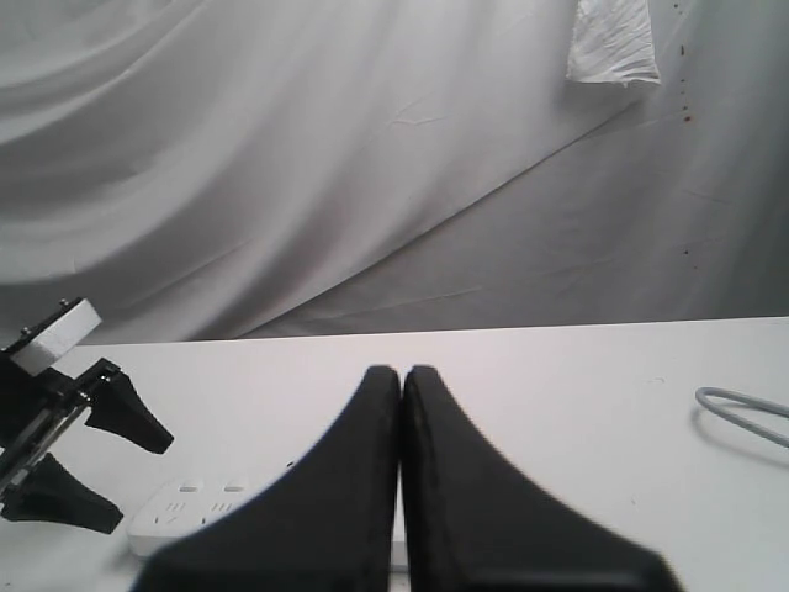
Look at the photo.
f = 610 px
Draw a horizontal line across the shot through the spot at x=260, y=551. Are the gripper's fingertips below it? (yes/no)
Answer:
No.
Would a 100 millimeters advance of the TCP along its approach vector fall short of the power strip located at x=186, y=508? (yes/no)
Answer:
Yes.
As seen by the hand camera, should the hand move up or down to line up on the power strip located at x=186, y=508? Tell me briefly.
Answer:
It's down.
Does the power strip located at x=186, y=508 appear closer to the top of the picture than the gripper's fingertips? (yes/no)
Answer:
No.
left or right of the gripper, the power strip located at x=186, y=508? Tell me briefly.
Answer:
Pretty sure it's left.
